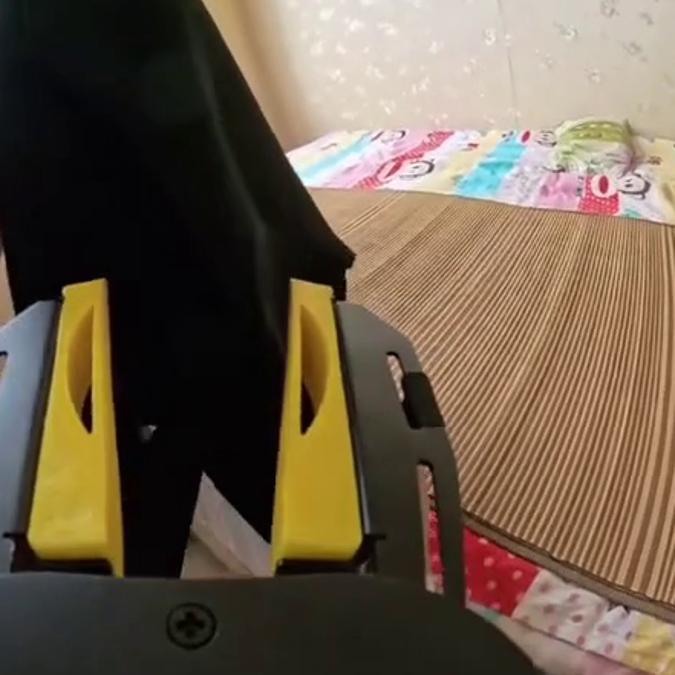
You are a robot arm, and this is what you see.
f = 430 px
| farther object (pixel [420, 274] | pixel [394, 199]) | pixel [394, 199] |
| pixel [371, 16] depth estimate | 1.77 m |
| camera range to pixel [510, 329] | 0.67 m |
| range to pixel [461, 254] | 0.89 m |
